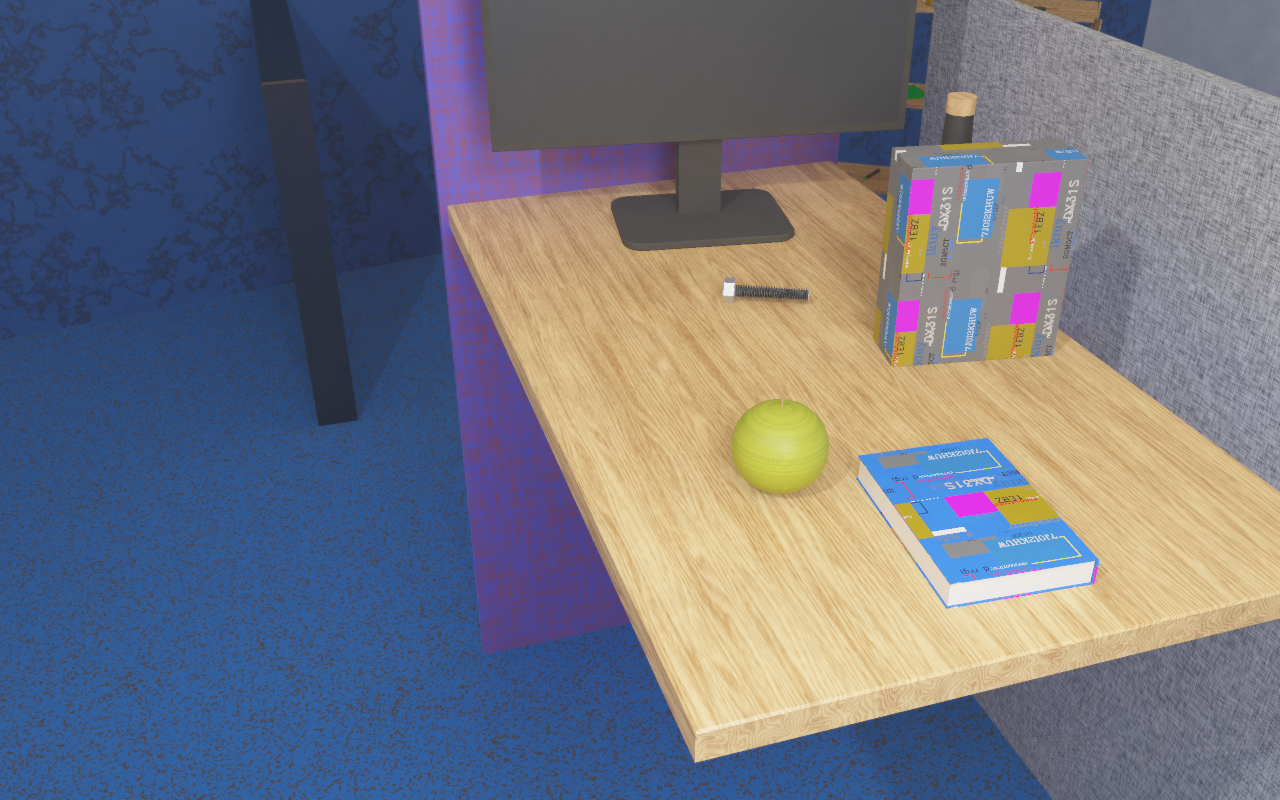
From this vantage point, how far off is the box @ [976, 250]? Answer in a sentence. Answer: In camera coordinates, the box @ [976, 250] has a depth of 45.9 inches.
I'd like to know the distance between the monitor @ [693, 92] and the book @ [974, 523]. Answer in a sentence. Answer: Between the monitor @ [693, 92] and the book @ [974, 523], the distance is 28.9 inches.
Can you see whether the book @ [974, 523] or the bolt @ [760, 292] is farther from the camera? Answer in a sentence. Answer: Of the pair the book @ [974, 523] and the bolt @ [760, 292], the one farther out is the bolt.
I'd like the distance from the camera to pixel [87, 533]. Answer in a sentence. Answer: The camera is separated from pixel [87, 533] by 91.8 inches.
